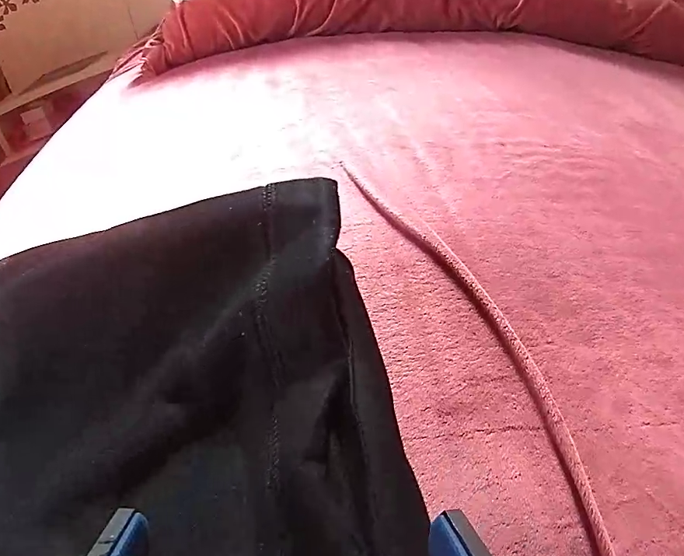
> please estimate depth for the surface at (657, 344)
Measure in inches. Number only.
10
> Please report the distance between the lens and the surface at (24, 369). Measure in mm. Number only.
204
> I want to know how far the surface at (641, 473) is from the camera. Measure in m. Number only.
0.19
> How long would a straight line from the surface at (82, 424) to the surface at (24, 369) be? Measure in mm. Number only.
56
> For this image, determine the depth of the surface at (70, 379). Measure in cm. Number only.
20
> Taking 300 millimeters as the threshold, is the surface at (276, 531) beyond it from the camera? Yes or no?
No.
